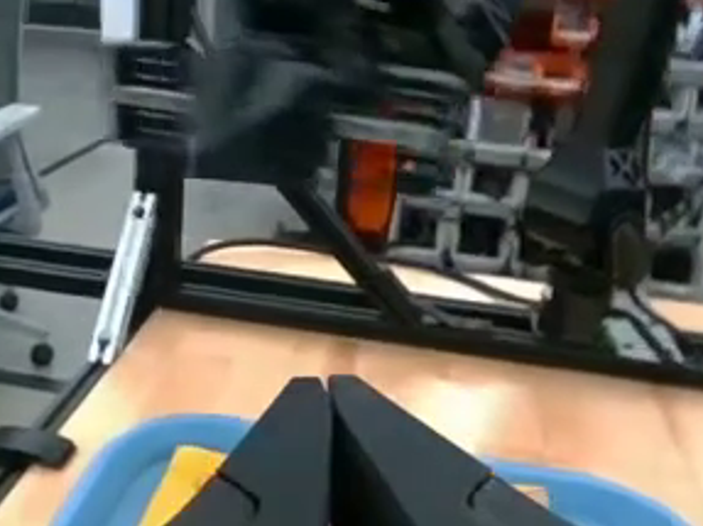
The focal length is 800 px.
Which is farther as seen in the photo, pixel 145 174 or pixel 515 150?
pixel 515 150

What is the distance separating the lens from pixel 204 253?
81.5cm

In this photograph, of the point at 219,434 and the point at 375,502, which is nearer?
the point at 375,502

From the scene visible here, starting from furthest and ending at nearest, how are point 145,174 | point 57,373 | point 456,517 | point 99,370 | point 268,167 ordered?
point 57,373, point 145,174, point 99,370, point 268,167, point 456,517

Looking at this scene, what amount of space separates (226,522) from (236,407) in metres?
0.518

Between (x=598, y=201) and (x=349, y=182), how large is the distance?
2132 mm

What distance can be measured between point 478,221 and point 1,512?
1.989 meters

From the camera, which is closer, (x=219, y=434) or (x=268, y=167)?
(x=268, y=167)

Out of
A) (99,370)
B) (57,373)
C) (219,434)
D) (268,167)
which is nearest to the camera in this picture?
(268,167)

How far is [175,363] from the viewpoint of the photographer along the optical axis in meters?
0.617

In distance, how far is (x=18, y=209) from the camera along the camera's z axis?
2006 mm

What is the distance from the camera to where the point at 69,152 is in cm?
386.2

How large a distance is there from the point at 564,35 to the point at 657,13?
1672 millimetres

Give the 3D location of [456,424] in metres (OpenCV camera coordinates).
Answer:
(0.074, 0.117, 0.585)

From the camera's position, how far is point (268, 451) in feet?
0.259

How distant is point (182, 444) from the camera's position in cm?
50.1

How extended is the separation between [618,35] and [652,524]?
345mm

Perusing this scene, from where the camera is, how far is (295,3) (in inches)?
14.90

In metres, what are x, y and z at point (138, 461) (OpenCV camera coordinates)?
(-0.133, 0.124, 0.476)

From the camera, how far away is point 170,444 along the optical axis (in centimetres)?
49.6

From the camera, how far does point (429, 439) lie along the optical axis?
8.5cm

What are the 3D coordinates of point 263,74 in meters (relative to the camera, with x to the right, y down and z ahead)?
(-0.042, -0.088, 0.368)

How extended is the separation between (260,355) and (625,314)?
0.307 meters
